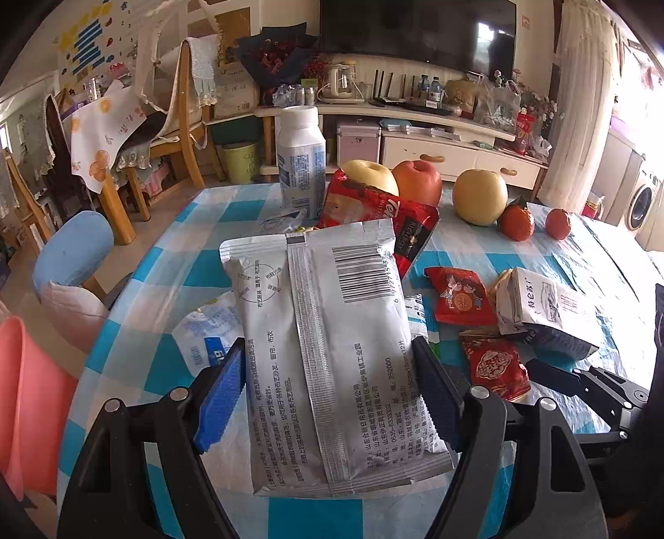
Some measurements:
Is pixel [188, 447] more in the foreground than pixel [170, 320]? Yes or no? yes
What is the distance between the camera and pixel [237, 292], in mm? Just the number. 116
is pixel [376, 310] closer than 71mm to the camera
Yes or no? no
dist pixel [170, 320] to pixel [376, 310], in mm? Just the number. 188
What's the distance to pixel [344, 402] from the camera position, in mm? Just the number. 96
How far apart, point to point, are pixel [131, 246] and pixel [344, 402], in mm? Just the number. 1404
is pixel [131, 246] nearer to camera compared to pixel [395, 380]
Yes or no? no
